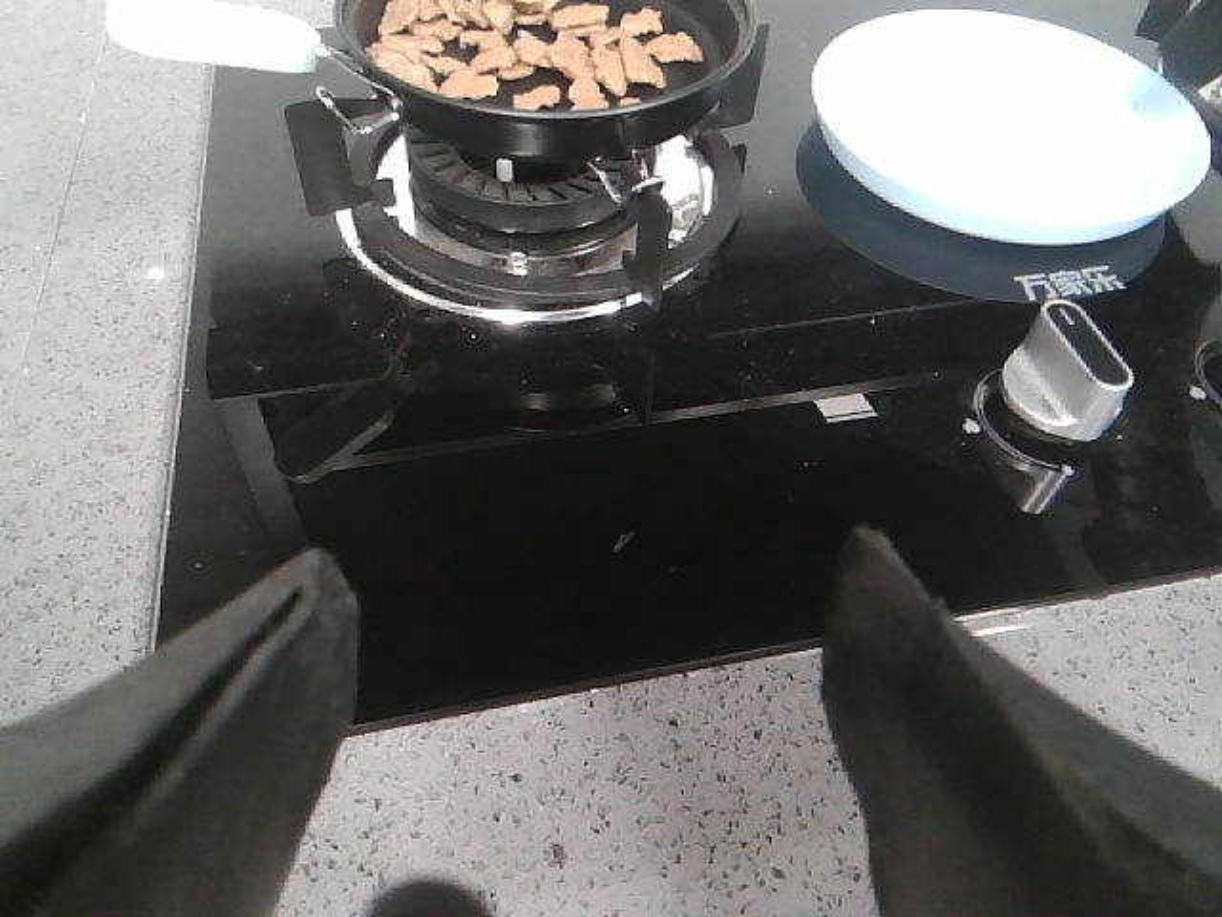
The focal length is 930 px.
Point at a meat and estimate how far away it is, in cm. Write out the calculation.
Position in the image: (669, 48)
Edges: (646, 47), (699, 47)
Apparent size = 699 − 646 = 53 px
Physical size ≈ 2.3 cm
Distance = focal length × physical size / apparent size = 930 × 2.3 / 53 = 40.4 cm
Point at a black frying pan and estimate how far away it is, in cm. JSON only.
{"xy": [489, 125], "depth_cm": 32.6}
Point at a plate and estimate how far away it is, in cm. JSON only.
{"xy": [1007, 128], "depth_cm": 47.3}
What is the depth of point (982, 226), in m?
0.41
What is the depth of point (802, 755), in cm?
27.0
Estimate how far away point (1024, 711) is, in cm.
7.9
